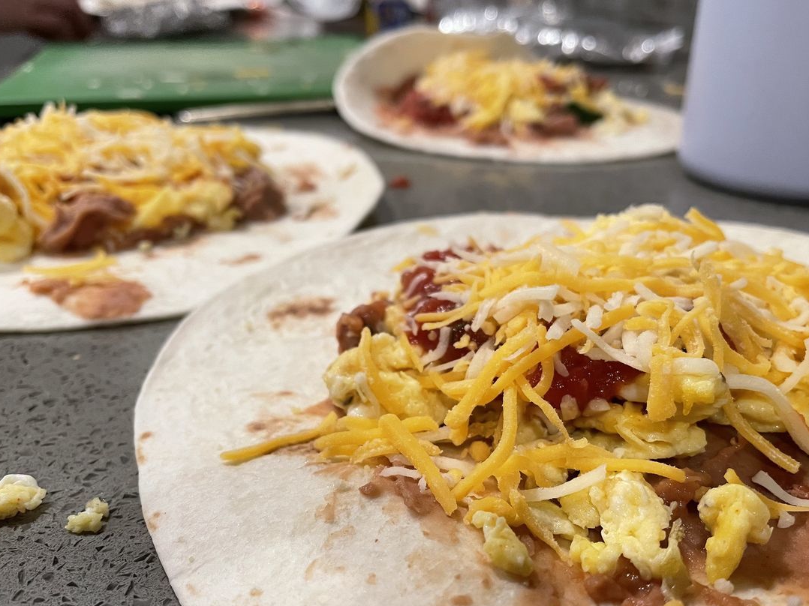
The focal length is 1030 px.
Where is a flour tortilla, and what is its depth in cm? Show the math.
Location: (431, 44)
Edge pixels: (340, 73), (671, 151)
Apparent size = sqrt((671 - 340)^2 + (151 - 73)^2) = 340 px
Physical size ≈ 22.5 cm
Distance = focal length * physical size / apparent size = 1030 * 22.5 / 340 = 68.2 cm
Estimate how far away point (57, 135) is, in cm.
52.6
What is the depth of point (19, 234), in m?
0.482
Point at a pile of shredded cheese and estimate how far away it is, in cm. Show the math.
Location: (514, 92)
Edge pixels: (418, 79), (643, 113)
Apparent size = sqrt((643 - 418)^2 + (113 - 79)^2) = 228 px
Physical size ≈ 14.7 cm
Distance = focal length * physical size / apparent size = 1030 * 14.7 / 228 = 66.4 cm
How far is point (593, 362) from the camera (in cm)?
36.0
